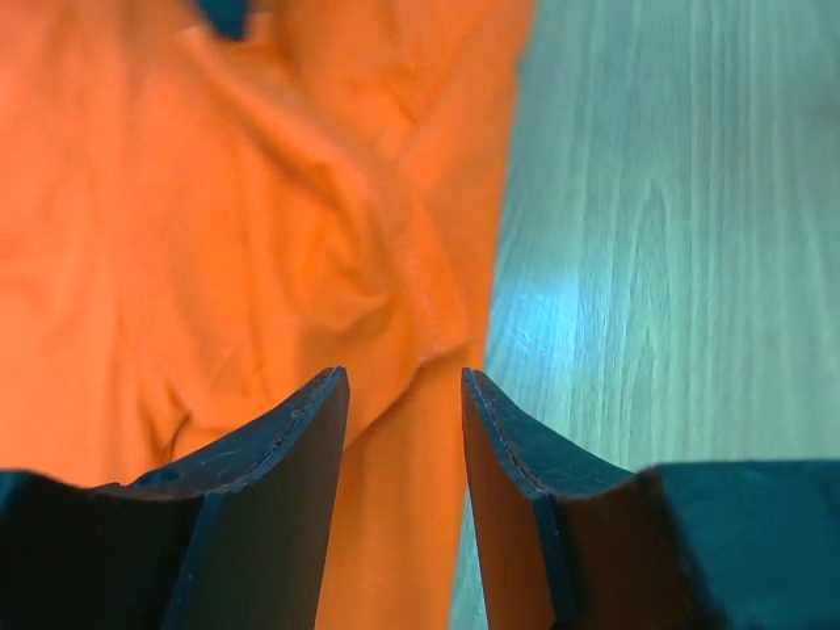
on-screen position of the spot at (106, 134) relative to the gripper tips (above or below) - above
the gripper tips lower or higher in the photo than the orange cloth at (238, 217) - lower
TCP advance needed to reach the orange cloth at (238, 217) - 8 cm
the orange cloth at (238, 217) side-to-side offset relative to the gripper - 7 cm left
